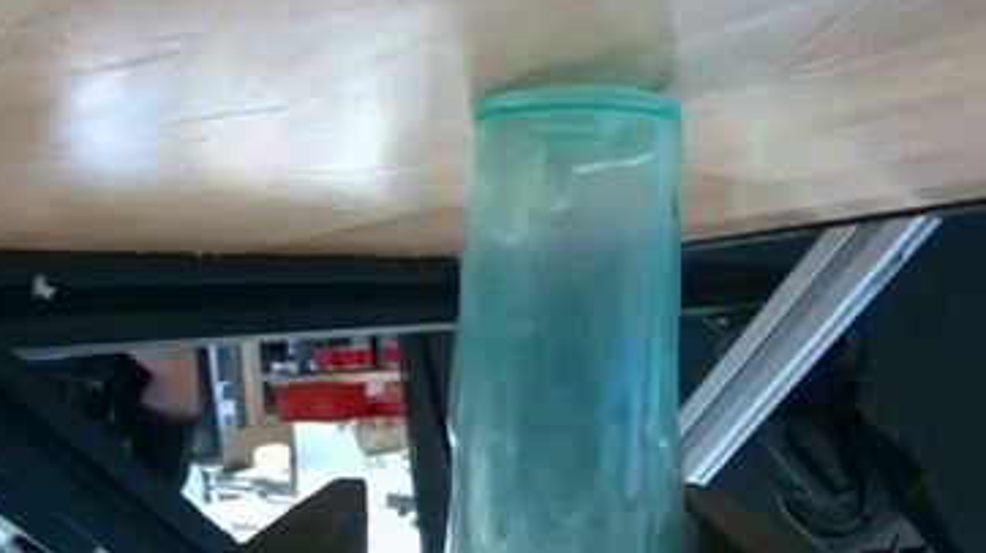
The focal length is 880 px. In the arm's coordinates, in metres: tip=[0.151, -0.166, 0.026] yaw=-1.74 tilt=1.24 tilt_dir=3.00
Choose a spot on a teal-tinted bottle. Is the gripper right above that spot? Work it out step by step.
Teal-tinted bottle: pixel (570, 390)
Spot straight below the gripper: (482, 150)
Gap right in the picture ≈ 0.005 m
Gap up in the picture ≈ 0.026 m, ignoring height (the point only appears below the landing spot because of the viewpoint)
Picture right, in the arm's axes = (cos(yaw), sin(yaw)) = (cos(-1.74), sin(-1.74)) = (-0.168, -0.986)
Picture up, in the arm's axes = (-sin(yaw), cos(yaw)) = (0.986, -0.168)
Move = gap right × picture right + gap up × picture up = 0.005 × (-0.168, -0.986) + 0.026 × (0.986, -0.168) = (0.025, -0.009) m
Target = tip + move = (0.151, -0.166) + (0.025, -0.009) = (0.176, -0.175) m
Distance to move = √(0.025² + (-0.009)²) = 0.027 m
Lined up (within 0.02 m)? 0.027 ≥ 0.02, so no
